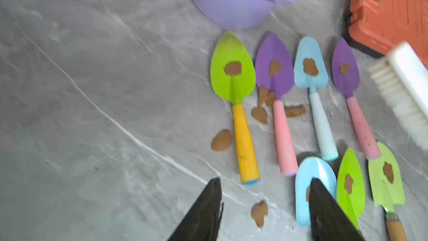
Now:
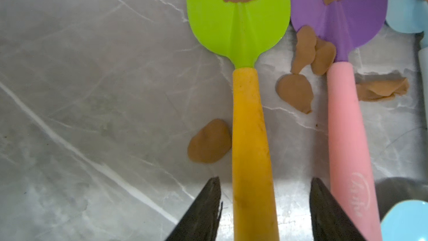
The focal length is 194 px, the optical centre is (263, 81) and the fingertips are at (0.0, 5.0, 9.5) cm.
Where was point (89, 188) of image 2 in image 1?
[159, 170]
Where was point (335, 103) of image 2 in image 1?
[276, 118]
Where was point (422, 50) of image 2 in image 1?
[310, 95]
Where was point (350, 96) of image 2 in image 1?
[282, 114]
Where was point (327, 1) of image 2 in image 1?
[271, 75]
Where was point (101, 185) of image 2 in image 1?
[166, 167]
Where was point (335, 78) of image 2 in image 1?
[276, 107]
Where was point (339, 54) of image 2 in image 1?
[277, 97]
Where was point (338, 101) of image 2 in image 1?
[278, 117]
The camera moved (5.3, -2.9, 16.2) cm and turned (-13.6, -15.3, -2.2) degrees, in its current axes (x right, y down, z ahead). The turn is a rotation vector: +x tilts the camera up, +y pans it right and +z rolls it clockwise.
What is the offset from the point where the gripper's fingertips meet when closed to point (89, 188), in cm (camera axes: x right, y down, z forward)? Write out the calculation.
Match in image 1: (159, 170)
Lens distortion: small
Corrected for the turn = (159, 170) rotated by (13.6, 15.3, 2.2) degrees = (221, 111)
Parallax in x = 221 − 89 = 132 px
Pixels from centre = 221 − 263 = -42 px
Depth = (focal length × move right − pixels from centre × move ahead) ÷ parallax = (194 × 5.3 − (-42) × 16.2) ÷ 132 = (1028.2 − (-680.4)) ÷ 132 = 1708.6 ÷ 132 = 12.9 cm
Right of the camera ≈ -11.6 cm
Down from the camera ≈ 6.6 cm
From the fingertips = (right, down, depth) − fingertips = (-11.6, 6.6, 12.9) − (0.0, 5.0, 9.5) = (-11.6, 1.6, 3.4) cm
Between the fingers? no
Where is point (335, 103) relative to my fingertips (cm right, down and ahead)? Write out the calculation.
Match in image 1: (276, 118)
Lens distortion: small, but non-square pixels can throw off triangulation
Depth by eye ≈ 12.5 cm
Right of the camera = (x − centre x) × depth ÷ focal length = (335 − 263) × 12.5 ÷ 194 = 4.6 cm
Down from the camera = (y − centre y) × depth ÷ focal length = (103 − 81) × 12.5 ÷ 194 = 1.4 cm
From the fingertips = (right, down, depth) − fingertips = (4.6, 1.4, 12.5) − (0.0, 5.0, 9.5) = (4.6, -3.6, 3.0) cm
Between the fingers? no
